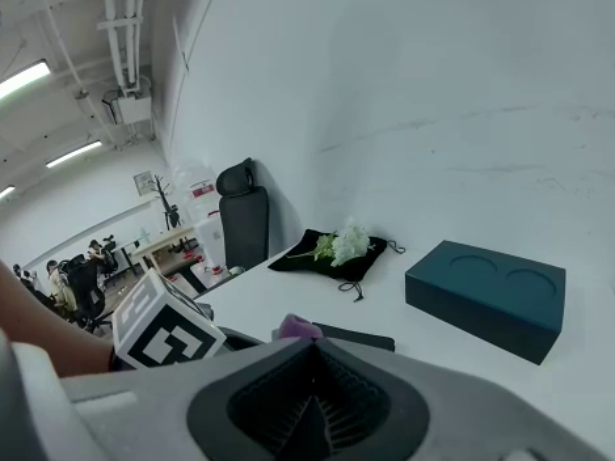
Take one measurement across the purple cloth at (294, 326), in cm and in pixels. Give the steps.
True size ≈ 4.8 cm
Endpoints: (279, 326), (316, 326)
Size in pixels = 316 − 279 = 37 px
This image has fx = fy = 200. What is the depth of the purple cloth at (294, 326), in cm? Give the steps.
Distance from the camera = focal length × true size / size in pixels = 200 × 4.8 / 37 = 25.9 cm
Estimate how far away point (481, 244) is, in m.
0.373
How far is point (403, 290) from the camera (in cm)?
38.9
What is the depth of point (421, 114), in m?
0.356
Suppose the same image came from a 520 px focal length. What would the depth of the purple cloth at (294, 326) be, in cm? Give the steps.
Distance from the camera = focal length × true size / size in pixels = 520 × 4.8 / 37 = 67.5 cm
